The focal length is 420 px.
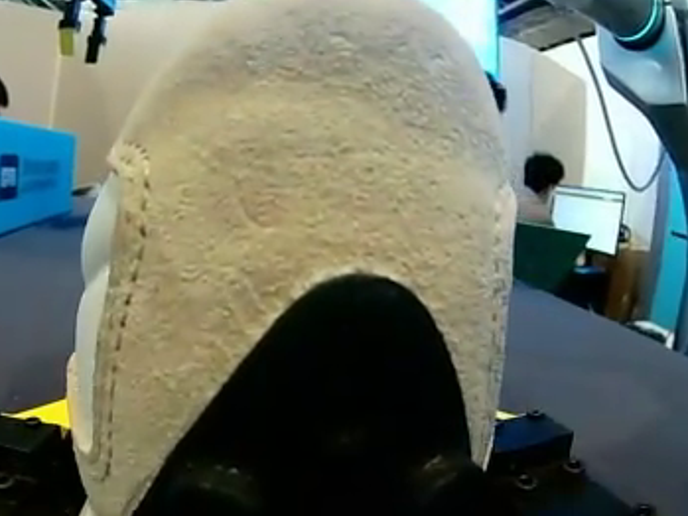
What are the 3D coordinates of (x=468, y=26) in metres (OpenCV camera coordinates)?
(0.598, -1.004, 1.600)

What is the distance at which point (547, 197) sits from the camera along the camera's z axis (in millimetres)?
2022

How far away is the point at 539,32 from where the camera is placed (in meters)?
3.835

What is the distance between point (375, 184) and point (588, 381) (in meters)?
0.247

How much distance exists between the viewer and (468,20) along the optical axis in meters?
1.596

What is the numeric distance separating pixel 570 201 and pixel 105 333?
2.816m

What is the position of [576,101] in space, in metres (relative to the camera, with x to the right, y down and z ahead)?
(1.778, -1.097, 2.592)

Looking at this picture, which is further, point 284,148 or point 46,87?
point 46,87

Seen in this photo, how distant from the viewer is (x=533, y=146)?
237.4cm

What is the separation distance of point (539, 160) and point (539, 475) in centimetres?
224.0

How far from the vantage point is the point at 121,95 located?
84.62 inches

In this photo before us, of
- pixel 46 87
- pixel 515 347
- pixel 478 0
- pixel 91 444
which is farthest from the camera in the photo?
pixel 46 87

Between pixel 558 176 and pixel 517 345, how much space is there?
6.737ft

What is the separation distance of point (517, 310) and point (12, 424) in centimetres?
39.5

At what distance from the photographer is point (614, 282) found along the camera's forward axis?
2222 mm

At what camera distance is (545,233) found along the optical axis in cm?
88.0

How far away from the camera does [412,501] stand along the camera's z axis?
49mm

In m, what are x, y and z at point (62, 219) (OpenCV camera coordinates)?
(-0.424, -0.055, 0.526)

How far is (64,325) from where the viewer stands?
20.2 cm

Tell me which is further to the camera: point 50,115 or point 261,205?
point 50,115

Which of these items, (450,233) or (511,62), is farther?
(511,62)

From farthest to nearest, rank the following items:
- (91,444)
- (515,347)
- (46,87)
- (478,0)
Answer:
1. (46,87)
2. (478,0)
3. (515,347)
4. (91,444)

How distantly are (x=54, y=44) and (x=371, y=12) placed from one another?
2.974 meters
